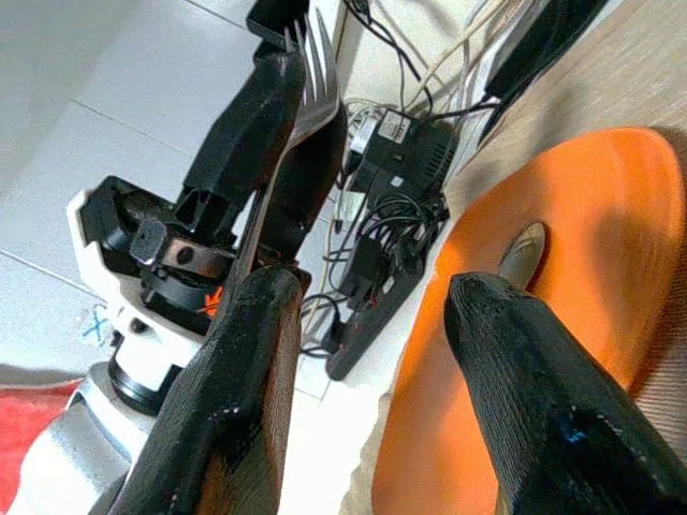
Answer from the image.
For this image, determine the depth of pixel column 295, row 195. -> 180 mm
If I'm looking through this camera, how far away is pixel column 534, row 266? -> 216 mm
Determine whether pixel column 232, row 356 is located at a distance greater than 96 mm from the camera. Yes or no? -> No
